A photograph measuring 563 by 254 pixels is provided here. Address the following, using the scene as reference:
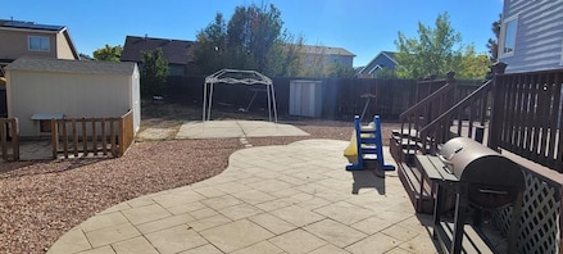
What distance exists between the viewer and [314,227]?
3625 millimetres

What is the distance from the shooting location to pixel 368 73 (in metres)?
33.6

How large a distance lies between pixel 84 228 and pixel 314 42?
75.4 feet

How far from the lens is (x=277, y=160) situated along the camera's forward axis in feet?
22.7

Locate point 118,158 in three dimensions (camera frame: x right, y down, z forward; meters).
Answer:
(-3.22, 0.63, 7.11)

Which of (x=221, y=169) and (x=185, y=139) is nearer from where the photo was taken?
(x=221, y=169)

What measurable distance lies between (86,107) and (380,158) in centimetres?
790

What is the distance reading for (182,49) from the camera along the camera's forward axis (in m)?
34.5

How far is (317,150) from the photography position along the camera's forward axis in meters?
8.06

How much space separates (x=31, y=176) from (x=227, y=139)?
4944mm

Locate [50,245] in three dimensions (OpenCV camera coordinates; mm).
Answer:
(-2128, 1099, 3332)

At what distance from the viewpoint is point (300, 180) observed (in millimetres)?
5466

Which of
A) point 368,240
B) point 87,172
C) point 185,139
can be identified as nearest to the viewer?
point 368,240

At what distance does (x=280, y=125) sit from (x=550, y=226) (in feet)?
36.6

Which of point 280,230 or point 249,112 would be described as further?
point 249,112

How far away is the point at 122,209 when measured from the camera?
4184mm

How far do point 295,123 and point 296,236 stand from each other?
1102cm

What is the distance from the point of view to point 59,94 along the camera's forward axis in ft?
31.0

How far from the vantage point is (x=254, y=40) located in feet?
72.5

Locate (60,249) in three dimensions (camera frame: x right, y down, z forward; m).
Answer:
(-1.92, 1.07, 3.14)

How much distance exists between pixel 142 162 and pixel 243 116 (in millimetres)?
10107

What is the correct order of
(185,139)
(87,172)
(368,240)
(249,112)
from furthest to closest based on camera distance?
1. (249,112)
2. (185,139)
3. (87,172)
4. (368,240)

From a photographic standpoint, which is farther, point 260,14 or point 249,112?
point 260,14
